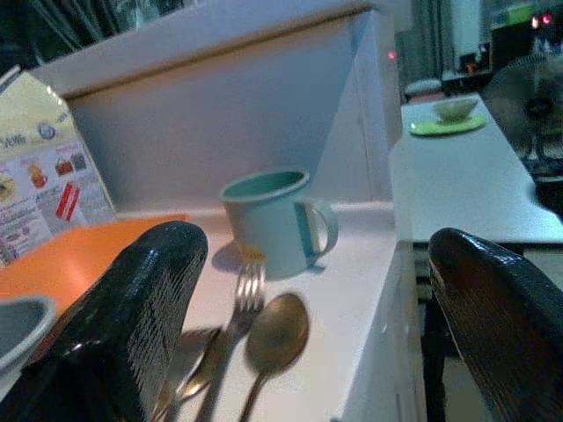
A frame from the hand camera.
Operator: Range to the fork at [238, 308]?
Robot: About 28.3 centimetres from the camera.
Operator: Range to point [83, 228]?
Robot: About 38.6 centimetres.
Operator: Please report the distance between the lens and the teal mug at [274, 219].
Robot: Maybe 29.3 centimetres.
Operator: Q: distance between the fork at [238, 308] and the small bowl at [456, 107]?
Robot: About 104.9 centimetres.
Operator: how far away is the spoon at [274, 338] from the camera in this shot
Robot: About 24.1 centimetres.
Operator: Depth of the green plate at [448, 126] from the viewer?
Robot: Looks like 101.3 centimetres.
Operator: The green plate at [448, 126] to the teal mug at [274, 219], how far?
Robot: 89.6 centimetres or so.
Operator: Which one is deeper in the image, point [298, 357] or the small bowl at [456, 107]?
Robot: It's the small bowl at [456, 107].
